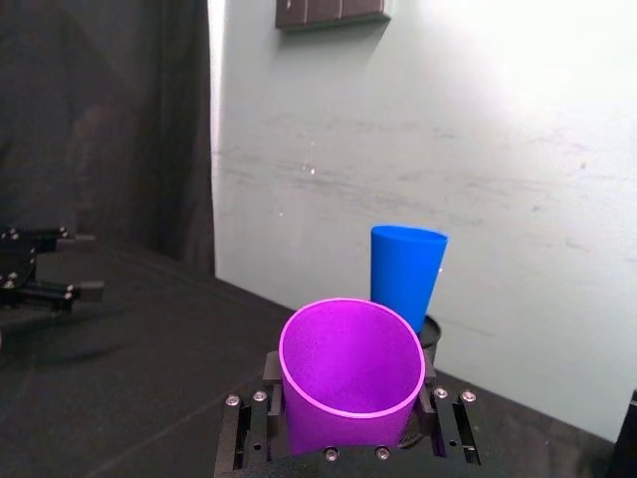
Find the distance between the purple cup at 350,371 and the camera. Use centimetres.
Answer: Around 17 cm
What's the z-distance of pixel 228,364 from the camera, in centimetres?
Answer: Around 42 cm
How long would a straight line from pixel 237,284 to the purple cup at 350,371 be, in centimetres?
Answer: Around 96 cm
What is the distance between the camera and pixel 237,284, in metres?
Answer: Around 1.09 m
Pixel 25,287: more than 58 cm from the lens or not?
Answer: No
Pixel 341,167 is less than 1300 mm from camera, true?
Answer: Yes
